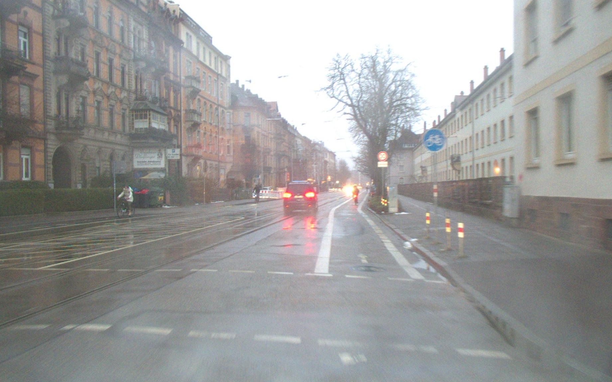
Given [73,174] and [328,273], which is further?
[73,174]

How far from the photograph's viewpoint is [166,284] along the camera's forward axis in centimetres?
840

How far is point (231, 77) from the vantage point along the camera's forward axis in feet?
262

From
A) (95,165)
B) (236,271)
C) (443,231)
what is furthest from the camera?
(95,165)

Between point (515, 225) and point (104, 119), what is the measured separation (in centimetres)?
3545

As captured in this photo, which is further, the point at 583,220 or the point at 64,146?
the point at 64,146

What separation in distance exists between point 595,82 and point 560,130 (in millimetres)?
2380

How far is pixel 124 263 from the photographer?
37.0ft

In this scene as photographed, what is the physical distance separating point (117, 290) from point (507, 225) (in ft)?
43.3

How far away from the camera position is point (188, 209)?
1496 inches

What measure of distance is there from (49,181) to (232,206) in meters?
34.0

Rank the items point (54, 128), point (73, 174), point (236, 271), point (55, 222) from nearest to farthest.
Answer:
point (236, 271)
point (55, 222)
point (54, 128)
point (73, 174)

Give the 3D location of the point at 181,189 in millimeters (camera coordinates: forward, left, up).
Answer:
(42932, 9921, 131)

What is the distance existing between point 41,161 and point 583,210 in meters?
32.8

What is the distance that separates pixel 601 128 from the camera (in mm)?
11201

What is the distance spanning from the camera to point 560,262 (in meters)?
9.98

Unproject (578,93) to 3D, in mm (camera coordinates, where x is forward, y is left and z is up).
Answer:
(12377, -6323, 2165)

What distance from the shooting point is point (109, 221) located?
32.6 m

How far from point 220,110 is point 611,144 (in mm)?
68442

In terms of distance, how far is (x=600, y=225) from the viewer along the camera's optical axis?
36.9 ft

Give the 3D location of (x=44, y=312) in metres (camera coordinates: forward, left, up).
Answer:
(6.79, 3.28, -1.45)

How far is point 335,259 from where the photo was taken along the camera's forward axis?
456 inches

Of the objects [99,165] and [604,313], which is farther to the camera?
[99,165]
